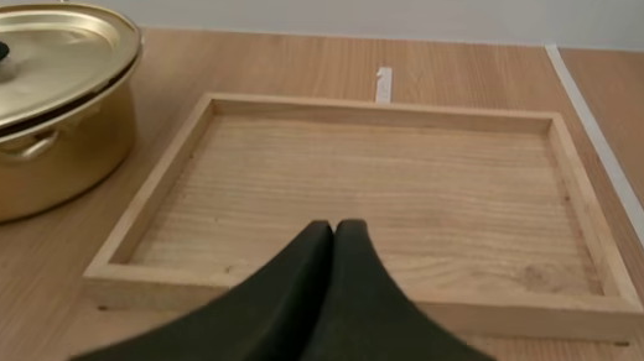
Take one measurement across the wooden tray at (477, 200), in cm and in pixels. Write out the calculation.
True span: about 25.9 cm
Edges: (133, 201), (608, 228)
Span in pixels = sqrt((608 - 133)^2 + (228 - 201)^2) = 476 px
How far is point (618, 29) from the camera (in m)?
0.471
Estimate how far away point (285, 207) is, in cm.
28.4
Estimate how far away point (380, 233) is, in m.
0.271
